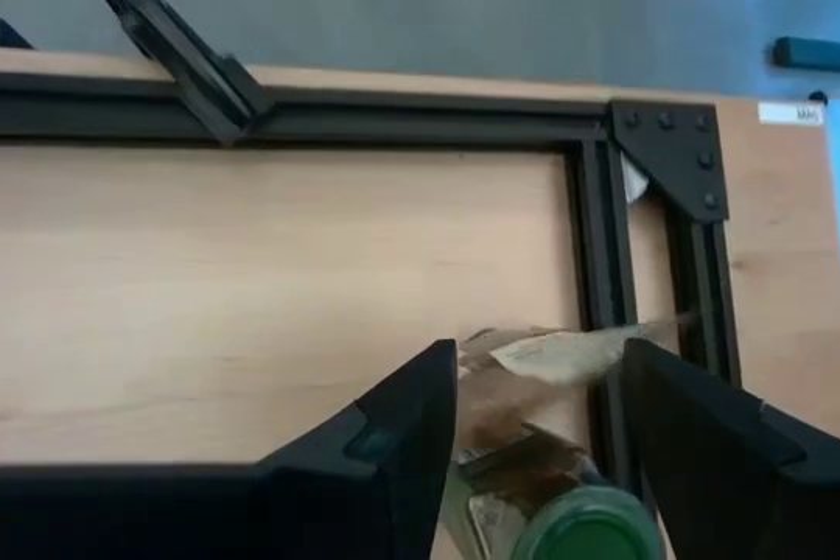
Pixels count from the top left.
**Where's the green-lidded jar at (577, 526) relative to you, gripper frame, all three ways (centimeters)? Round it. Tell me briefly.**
1 centimetre right, 5 centimetres down and 0 centimetres forward.

